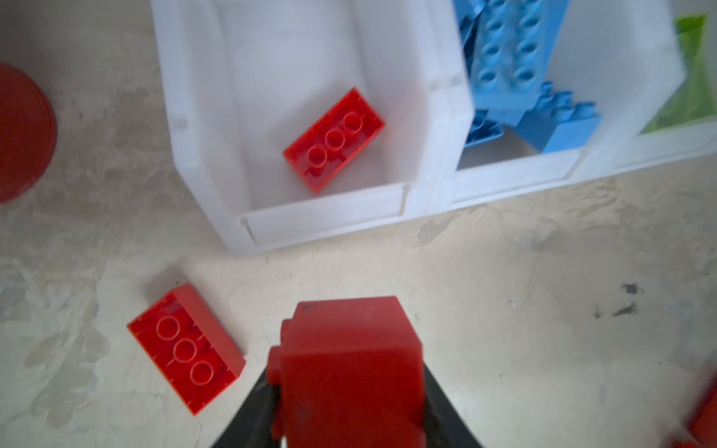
At what distance from the camera does the spot at (50, 406) appear in centimeters?
Answer:
15.8
At what distance from the camera does the spot at (633, 419) appear in centimeters?
Answer:
20.5
At what distance from the camera does the red lego at (348, 348) appear in centimeters?
Answer:
6.8
At what distance from the camera does the spot at (444, 364) appear in centimeters?
Answer:
18.8
At what distance from the camera does the spot at (528, 52) appear in centimeters?
Answer:
12.6
At what distance from the camera does the spot at (414, 398) appear in centimeters?
Answer:
7.0
How far from the spot at (77, 18) is the spot at (633, 419) in centimeters?
Answer:
50.8
